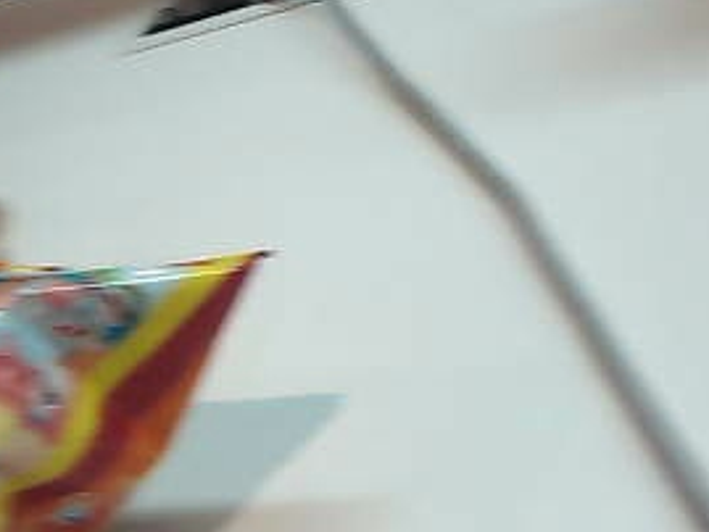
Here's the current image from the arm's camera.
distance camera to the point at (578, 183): 37.9 centimeters
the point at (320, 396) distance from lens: 34.7 centimeters
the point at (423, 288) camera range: 36.7 centimeters
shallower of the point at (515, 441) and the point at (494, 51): The point at (515, 441)
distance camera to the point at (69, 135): 57.6 centimeters
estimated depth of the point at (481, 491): 29.5 centimeters
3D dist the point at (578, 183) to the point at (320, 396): 10.7 centimeters
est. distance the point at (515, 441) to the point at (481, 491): 1.7 centimeters
